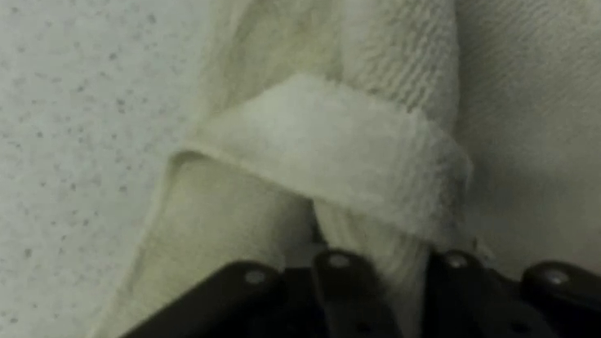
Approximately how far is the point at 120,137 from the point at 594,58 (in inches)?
5.20

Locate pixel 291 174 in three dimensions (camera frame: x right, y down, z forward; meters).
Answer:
(-0.003, 0.001, 0.149)

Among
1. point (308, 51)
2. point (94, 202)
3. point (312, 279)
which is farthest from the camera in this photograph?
point (94, 202)

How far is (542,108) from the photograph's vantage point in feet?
0.554

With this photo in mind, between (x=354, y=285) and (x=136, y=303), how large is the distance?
0.327 ft

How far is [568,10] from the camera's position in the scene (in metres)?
0.159

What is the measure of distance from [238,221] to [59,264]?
0.217 feet

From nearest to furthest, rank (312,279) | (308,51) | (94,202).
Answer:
(312,279)
(308,51)
(94,202)

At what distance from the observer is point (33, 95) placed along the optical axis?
6.69 inches

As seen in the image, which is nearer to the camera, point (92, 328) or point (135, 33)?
point (135, 33)

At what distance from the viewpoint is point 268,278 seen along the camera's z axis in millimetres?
119

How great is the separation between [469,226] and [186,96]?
0.300 feet

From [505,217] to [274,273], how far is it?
8.7 cm

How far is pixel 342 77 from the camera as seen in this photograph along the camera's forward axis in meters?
0.149

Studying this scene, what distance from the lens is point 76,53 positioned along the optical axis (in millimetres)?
166

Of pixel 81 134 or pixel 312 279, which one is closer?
pixel 312 279

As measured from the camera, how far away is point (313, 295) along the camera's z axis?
123mm

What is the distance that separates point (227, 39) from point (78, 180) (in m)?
0.065

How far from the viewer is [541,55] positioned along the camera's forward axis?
16.4 cm

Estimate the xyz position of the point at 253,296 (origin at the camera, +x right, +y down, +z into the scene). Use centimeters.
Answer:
(-0.9, 2.4, 11.4)

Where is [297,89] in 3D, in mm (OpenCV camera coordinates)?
(-1, -20, 150)

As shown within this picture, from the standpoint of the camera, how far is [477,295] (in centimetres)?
11.4

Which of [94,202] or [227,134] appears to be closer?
[227,134]
